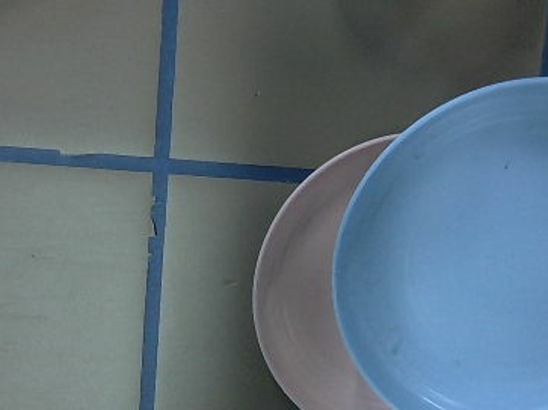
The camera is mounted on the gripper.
**Question:** What is the distance between the camera and the surface at [437, 192]? No need to be exact.
**Answer:** The estimated depth of the surface at [437, 192] from the camera is 350 mm.

**Question:** What is the distance between the camera and the surface at [474, 252]? No need to be exact.
**Answer:** The estimated depth of the surface at [474, 252] from the camera is 360 mm.

**Question:** What is the distance between the camera and the surface at [450, 39]? No need to be exact.
**Answer:** The estimated depth of the surface at [450, 39] from the camera is 450 mm.

**Question:** What is the distance between the camera and the surface at [21, 119]? No need to be exact.
**Answer:** The estimated depth of the surface at [21, 119] from the camera is 445 mm.

**Question:** What is the distance between the camera and the surface at [103, 394]? No need to be exact.
**Answer:** The estimated depth of the surface at [103, 394] from the camera is 467 mm.

**Question:** What is the distance between the camera and the surface at [470, 318]? No need to be exact.
**Answer:** The estimated depth of the surface at [470, 318] from the camera is 365 mm.

**Question:** camera to the surface at [468, 3] distance pls
No need to be exact.
**Answer:** Looking through the camera, the surface at [468, 3] is about 448 mm away.

